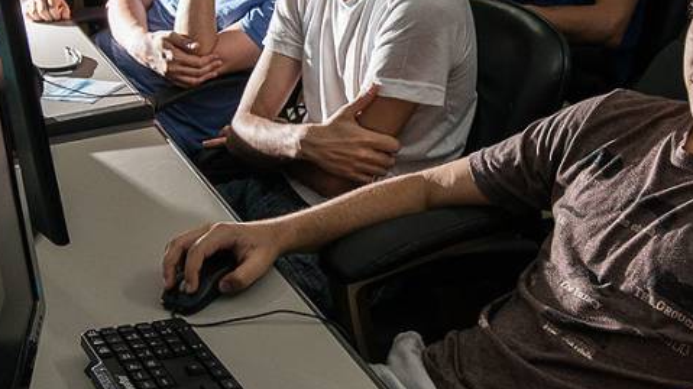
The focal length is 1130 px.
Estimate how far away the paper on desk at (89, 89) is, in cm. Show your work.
Edge pixels: (42, 83), (127, 88)
Physical size ≈ 15.6 cm
Size in the image = √((127 − 42)² + (88 − 83)²) = 85 px
Distance = focal length × physical size ÷ size in the image = 1130 × 15.6 ÷ 85 = 207.4 cm
